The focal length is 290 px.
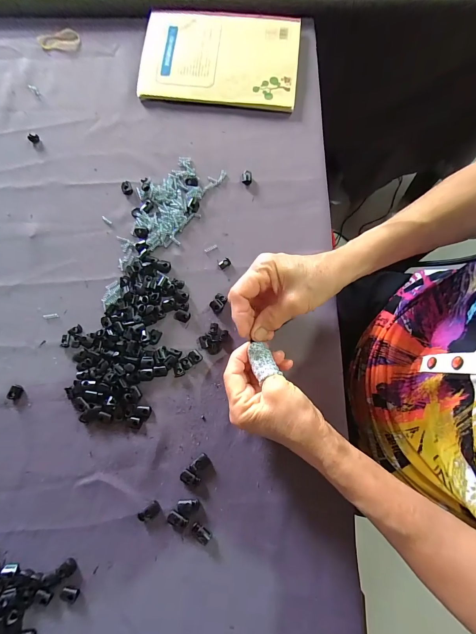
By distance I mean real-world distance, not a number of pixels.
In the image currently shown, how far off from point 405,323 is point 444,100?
1.765ft

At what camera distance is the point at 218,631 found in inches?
10.31

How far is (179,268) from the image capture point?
34.9 centimetres

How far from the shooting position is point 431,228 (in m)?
0.278

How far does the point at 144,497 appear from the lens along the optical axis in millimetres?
287

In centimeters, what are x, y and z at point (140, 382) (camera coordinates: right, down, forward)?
(-10.5, 7.2, 31.8)

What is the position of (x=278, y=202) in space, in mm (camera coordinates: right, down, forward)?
(52, -141, 367)

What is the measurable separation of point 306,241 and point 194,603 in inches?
15.35

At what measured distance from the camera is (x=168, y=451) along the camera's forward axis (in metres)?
0.300

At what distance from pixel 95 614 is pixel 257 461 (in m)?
0.205

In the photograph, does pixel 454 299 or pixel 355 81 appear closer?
pixel 454 299

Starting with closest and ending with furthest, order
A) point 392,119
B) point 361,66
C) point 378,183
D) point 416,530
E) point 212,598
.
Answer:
point 416,530
point 212,598
point 361,66
point 392,119
point 378,183

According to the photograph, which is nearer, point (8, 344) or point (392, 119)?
point (8, 344)

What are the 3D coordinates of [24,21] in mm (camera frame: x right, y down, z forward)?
(-303, -420, 444)

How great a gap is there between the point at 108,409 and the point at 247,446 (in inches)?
5.99

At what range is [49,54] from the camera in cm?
44.0

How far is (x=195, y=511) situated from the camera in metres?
0.284

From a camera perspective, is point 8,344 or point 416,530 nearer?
point 416,530

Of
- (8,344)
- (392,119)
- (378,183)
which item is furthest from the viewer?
(378,183)

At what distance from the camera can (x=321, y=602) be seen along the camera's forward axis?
259 mm

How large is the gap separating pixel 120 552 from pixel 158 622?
2.77 inches

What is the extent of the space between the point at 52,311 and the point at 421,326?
16.20 inches

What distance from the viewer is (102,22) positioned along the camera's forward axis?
45.1 cm
